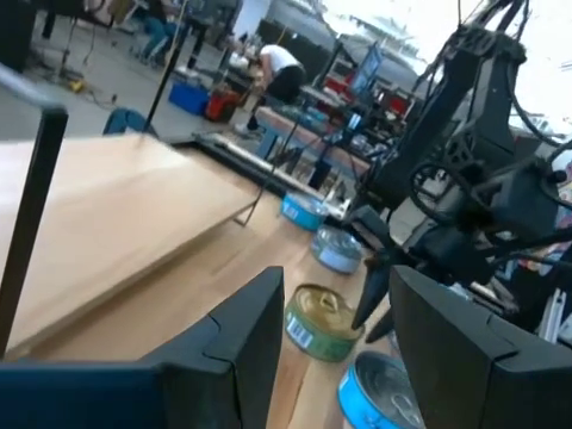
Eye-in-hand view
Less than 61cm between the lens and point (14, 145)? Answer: yes
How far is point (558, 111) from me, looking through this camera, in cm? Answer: Around 405.6cm.
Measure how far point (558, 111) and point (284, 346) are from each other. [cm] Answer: I'd say 490.9cm.
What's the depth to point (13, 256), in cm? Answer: The depth is 17.2cm.
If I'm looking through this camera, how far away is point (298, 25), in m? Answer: I'd say 4.163m.
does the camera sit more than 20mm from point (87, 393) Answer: yes
